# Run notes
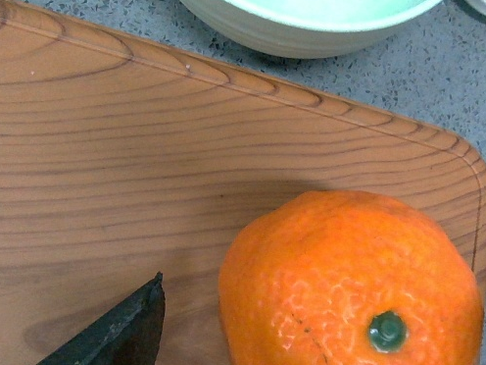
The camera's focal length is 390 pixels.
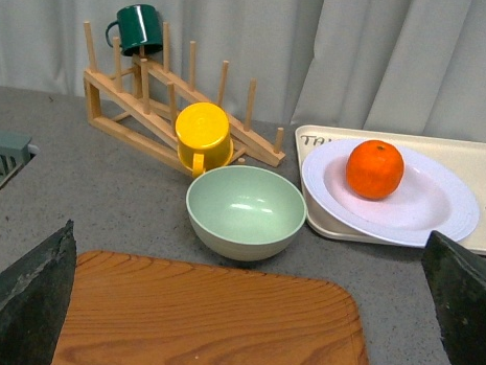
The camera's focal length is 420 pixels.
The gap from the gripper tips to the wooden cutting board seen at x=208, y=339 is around 31.4 cm.
